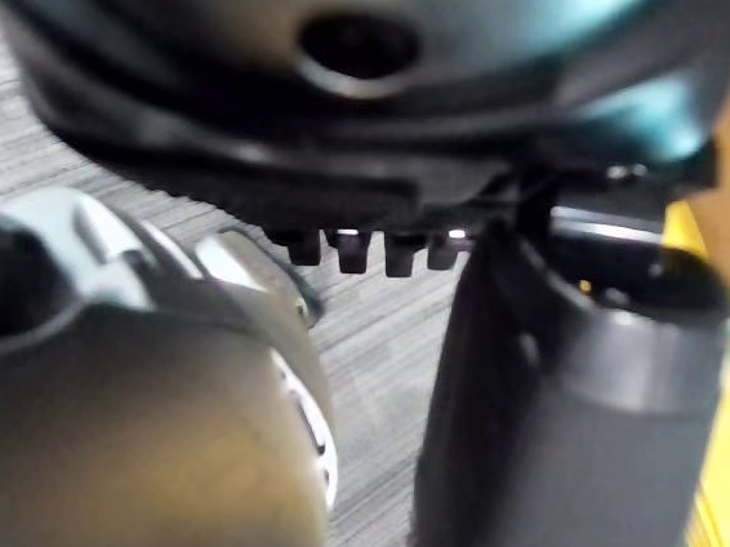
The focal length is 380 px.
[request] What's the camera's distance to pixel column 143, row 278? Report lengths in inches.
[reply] 5.7 in
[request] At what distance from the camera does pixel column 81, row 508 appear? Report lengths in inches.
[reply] 2.5 in
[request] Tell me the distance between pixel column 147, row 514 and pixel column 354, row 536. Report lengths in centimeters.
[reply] 72.7 cm
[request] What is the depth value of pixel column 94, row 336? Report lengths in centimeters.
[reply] 8.1 cm
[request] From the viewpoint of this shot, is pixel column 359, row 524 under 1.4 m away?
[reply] Yes
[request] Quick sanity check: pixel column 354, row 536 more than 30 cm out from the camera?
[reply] Yes
